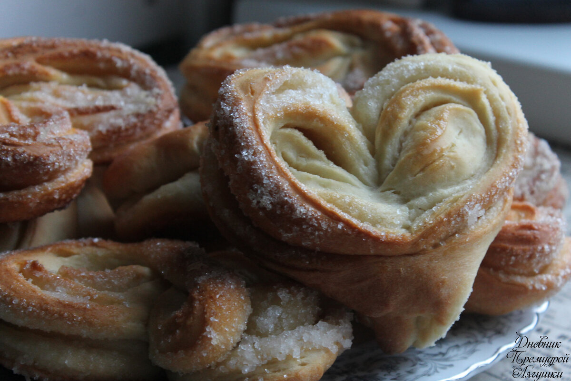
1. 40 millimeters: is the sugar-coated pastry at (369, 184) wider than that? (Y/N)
Y
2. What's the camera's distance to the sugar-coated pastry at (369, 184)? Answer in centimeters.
23.1 centimeters
